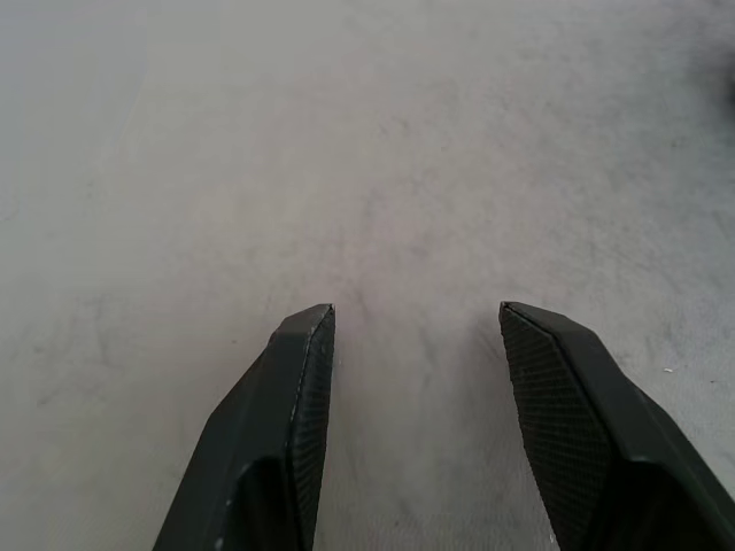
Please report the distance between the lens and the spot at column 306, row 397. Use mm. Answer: About 73 mm.
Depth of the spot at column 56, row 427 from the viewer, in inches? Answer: It's roughly 3.4 in from the lens.
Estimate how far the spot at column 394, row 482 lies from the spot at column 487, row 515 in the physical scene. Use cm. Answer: 1.6 cm or so.
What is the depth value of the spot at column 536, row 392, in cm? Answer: The spot at column 536, row 392 sits about 8.6 cm away.
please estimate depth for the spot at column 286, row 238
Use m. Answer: It's 0.111 m away.
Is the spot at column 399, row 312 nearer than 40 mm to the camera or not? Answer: no
